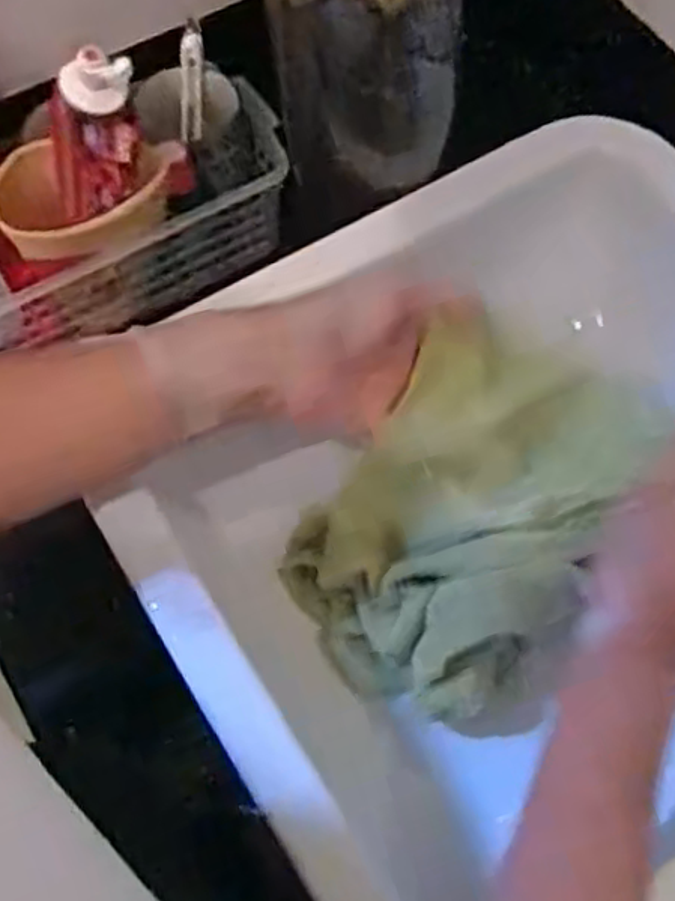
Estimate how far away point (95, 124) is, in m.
0.497
